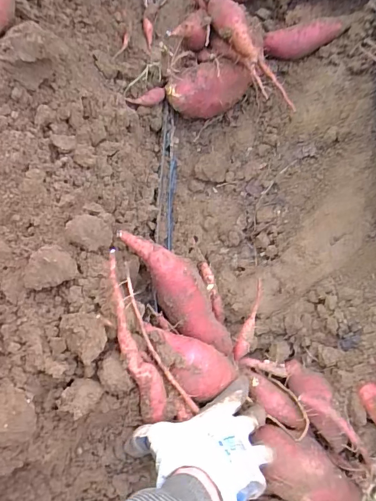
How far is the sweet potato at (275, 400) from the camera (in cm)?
48.8
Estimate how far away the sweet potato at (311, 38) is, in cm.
66.3
